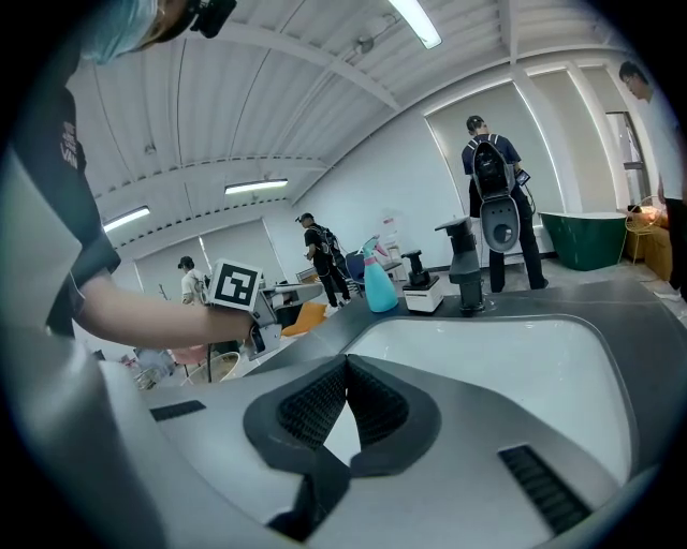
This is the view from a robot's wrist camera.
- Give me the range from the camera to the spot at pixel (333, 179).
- 3.35 m.
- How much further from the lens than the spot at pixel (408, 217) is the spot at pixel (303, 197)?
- 1.52 m.
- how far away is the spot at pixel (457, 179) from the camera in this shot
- 1.95 m.
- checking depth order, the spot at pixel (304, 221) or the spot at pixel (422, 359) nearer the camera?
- The spot at pixel (422, 359).
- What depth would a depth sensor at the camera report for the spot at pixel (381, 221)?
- 3.00 m.
